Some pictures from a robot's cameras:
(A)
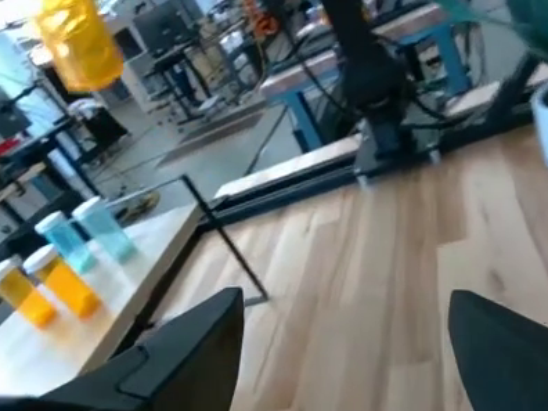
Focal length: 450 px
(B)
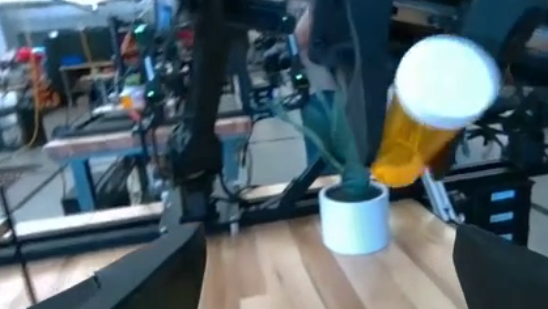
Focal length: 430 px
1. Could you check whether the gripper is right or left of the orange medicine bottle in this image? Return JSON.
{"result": "left"}
